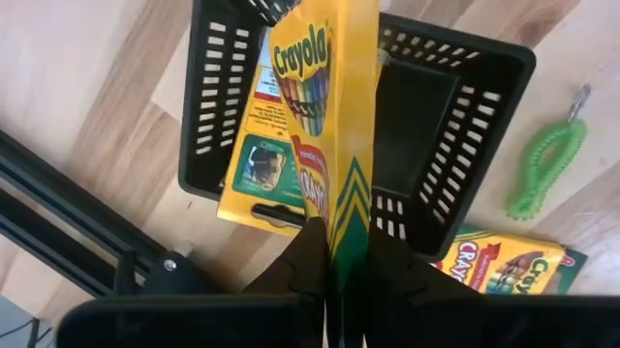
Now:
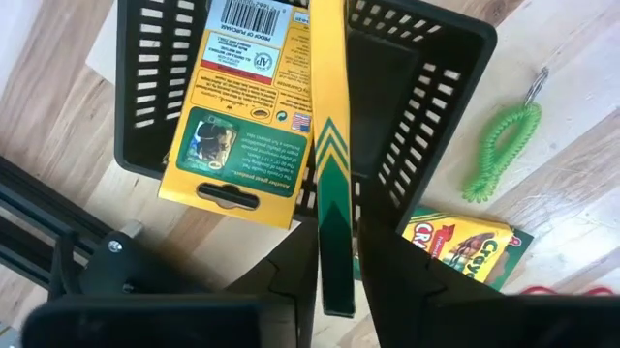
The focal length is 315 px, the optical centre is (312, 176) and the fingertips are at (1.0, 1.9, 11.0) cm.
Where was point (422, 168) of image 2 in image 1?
[466, 186]
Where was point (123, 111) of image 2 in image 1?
[187, 139]
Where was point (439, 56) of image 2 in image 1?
[478, 79]
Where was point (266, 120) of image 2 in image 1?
[314, 143]
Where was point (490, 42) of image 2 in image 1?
[529, 63]
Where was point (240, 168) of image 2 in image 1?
[290, 189]
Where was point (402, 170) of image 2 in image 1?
[445, 189]
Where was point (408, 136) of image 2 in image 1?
[449, 156]
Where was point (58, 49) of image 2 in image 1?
[129, 87]
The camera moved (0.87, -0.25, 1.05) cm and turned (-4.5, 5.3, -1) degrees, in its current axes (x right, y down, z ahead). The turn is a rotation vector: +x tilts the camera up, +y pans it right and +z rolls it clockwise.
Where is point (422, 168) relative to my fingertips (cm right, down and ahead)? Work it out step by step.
Same point in image 1: (466, 186)
Lens distortion: small
Without the rotation = (466, 186) rotated by (4.5, -5.3, 1) degrees = (431, 164)
Shift in x = 431 − 422 = 9 px, too small to triangulate
Depth ≈ 15.2 cm
Right of the camera = (x − centre x) × depth / focal length = (422 − 312) × 15.2 / 315 = 5.3 cm
Down from the camera = (y − centre y) × depth / focal length = (168 − 176) × 15.2 / 315 = -0.4 cm
Offset = (right, down, depth) − fingertips = (5.3, -0.4, 15.2) − (1.0, 1.9, 11.0) = (4.3, -2.3, 4.2) cm
Between the fingers? no
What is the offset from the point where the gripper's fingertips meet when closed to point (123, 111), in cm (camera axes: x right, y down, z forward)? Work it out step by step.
Same point in image 1: (187, 139)
Lens distortion: small
Without the rotation = (187, 139) rotated by (4.5, -5.3, 1) degrees = (151, 109)
Shift in x = 151 − 123 = 28 px
Pixels from centre = 151 − 312 = -161 px
Depth = (focal length × move right − pixels from centre × move ahead) / shift = (315 × 0.87 − (-161) × 1.05) / 28 = (274.05 − (-169.05)) / 28 = 443.1 / 28 = 15.8 cm
Right of the camera = (x − centre x) × depth / focal length = (123 − 312) × 15.8 / 315 = -9.5 cm
Down from the camera = (y − centre y) × depth / focal length = (111 − 176) × 15.8 / 315 = -3.3 cm
Offset = (right, down, depth) − fingertips = (-9.5, -3.3, 15.8) − (1.0, 1.9, 11.0) = (-10.5, -5.2, 4.8) cm
Between the fingers? no
